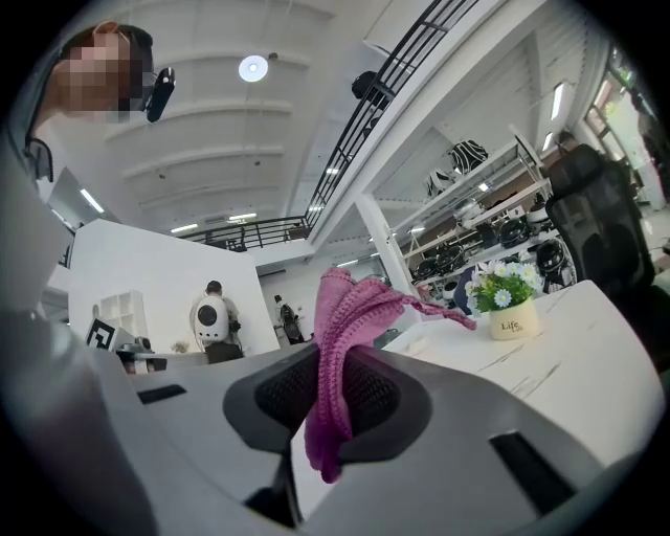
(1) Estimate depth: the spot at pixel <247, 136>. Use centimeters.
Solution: 391.2 centimeters
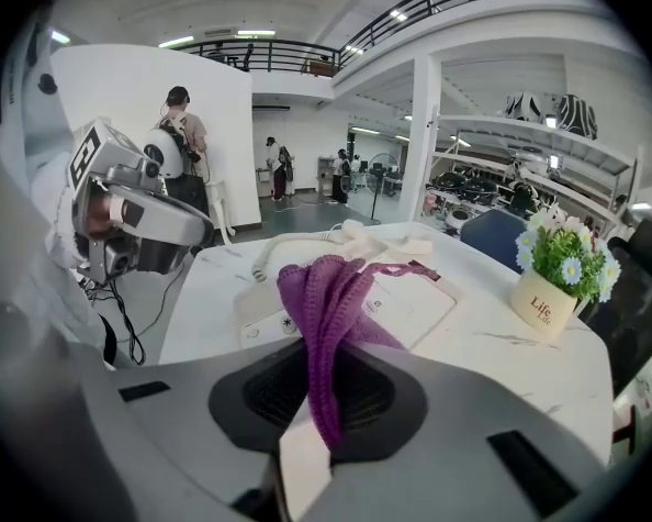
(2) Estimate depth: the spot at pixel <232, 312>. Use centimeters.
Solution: 19.2 centimeters
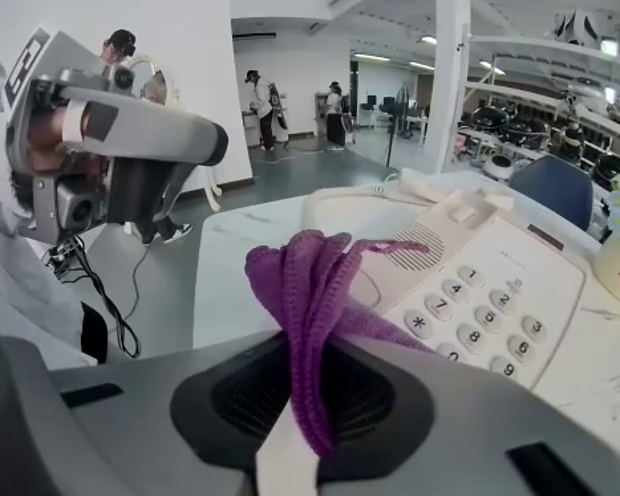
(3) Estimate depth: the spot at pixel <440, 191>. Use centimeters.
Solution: 30.4 centimeters
